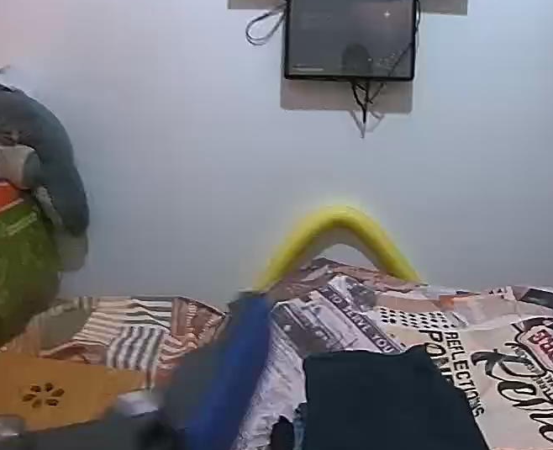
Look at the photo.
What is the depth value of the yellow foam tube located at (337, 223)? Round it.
approximately 1.6 m
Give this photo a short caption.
Patterned bedding below a wall-mounted screen
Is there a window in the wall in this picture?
No, there is no window in the visible part of the wall.
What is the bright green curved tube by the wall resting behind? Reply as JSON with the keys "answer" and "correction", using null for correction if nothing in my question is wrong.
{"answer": "the patterned fabric with printed words", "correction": "the curved tube is yellow, not green"}
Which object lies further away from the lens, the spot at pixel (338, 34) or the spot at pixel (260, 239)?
the spot at pixel (260, 239)
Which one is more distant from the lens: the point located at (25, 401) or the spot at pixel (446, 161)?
the spot at pixel (446, 161)
